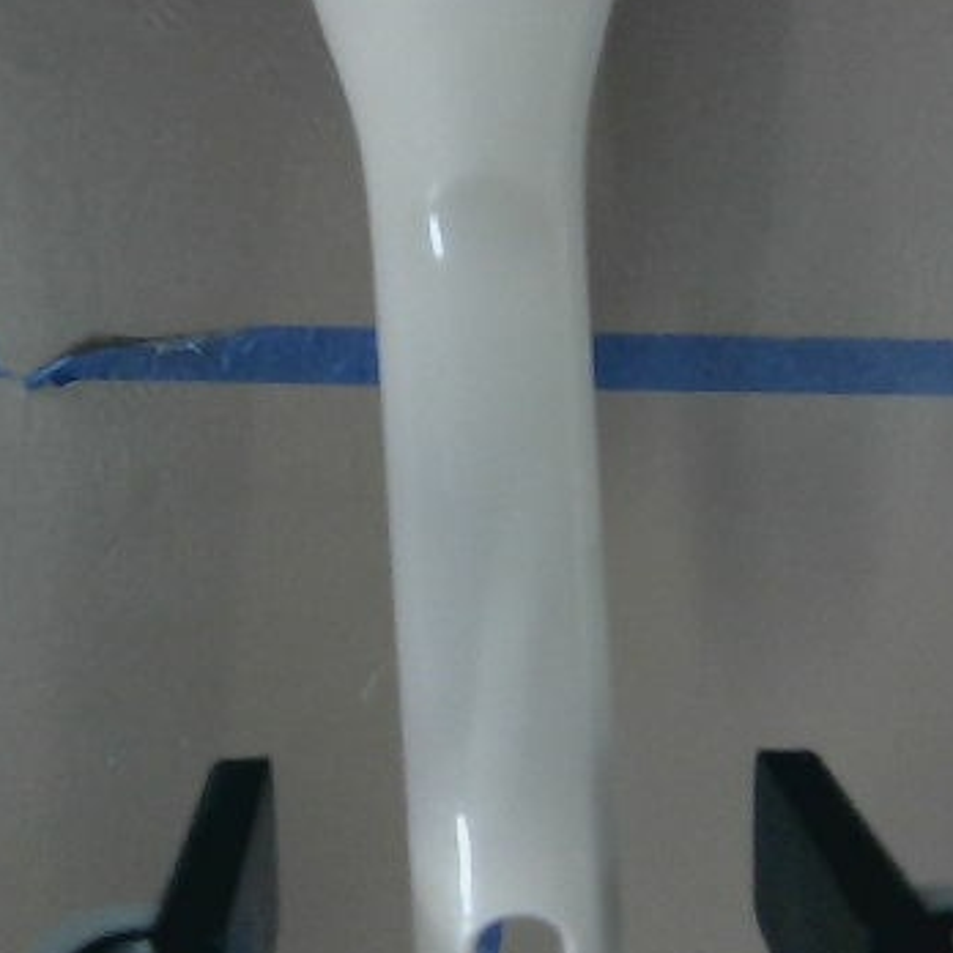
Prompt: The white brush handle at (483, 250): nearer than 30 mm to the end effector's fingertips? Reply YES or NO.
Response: NO

